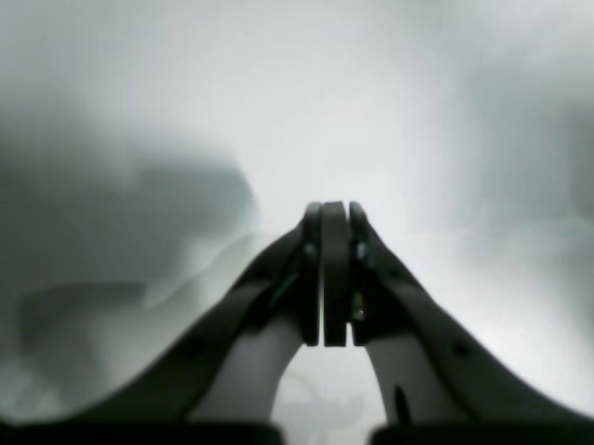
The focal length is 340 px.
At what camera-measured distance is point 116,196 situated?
0.552 feet

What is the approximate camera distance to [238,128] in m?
0.168

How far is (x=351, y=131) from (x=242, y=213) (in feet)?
0.227

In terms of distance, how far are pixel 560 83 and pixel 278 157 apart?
0.162 metres

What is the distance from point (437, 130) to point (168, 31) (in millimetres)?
140

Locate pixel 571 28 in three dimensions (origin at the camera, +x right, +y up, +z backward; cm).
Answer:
(15.1, 10.7, -17.0)

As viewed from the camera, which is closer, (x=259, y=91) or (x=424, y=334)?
(x=424, y=334)

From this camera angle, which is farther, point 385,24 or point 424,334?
point 385,24

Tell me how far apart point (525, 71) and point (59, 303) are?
26.5 cm

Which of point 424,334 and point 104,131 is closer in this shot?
point 424,334

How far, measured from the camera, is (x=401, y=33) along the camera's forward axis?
0.170m

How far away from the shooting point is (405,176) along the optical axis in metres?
0.173

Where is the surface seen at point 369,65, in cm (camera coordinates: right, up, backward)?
(3.7, 8.0, -16.9)

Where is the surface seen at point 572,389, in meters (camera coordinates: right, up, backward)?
(0.163, -0.099, -0.180)

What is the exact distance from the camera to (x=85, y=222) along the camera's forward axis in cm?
16.8

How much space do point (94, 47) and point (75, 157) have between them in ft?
0.168

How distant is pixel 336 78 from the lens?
169 millimetres

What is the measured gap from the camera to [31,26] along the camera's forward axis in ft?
0.531

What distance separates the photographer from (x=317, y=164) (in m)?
0.172

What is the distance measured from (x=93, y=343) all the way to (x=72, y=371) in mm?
17

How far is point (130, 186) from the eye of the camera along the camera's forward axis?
16.8 centimetres
